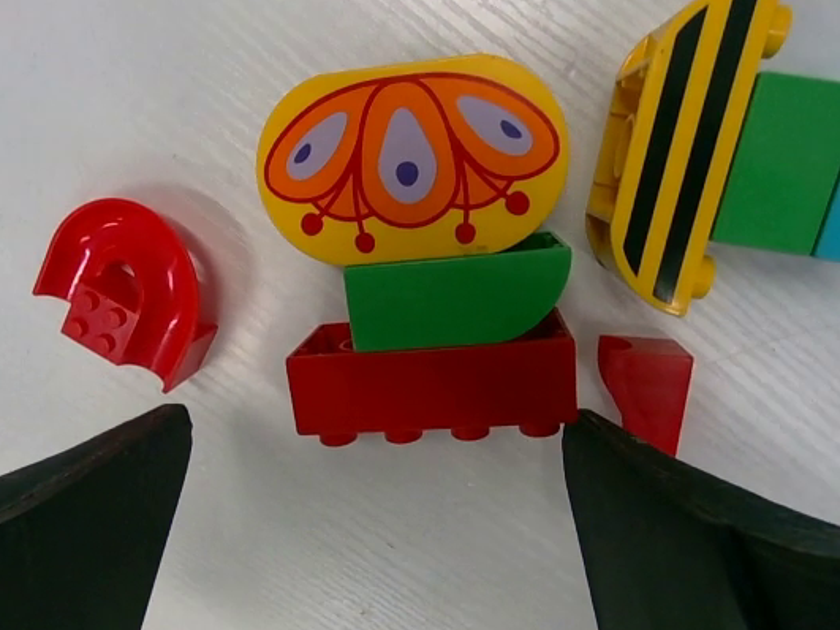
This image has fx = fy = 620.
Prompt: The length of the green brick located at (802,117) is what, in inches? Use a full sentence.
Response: The object referred to as the green brick located at (802,117) is roughly 1.2 in long.

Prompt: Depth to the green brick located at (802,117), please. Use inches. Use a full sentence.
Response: The green brick located at (802,117) lies at roughly 4.4 in from the camera.

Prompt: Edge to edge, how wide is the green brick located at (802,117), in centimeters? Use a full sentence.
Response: The green brick located at (802,117) measures 1.9 cm across.

